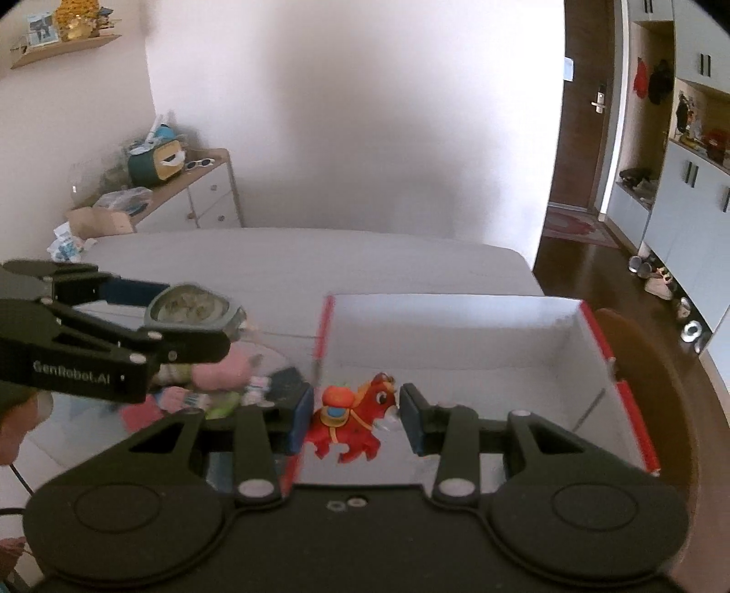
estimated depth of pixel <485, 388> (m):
0.360
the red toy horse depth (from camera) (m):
0.123
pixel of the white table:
<297, 260>
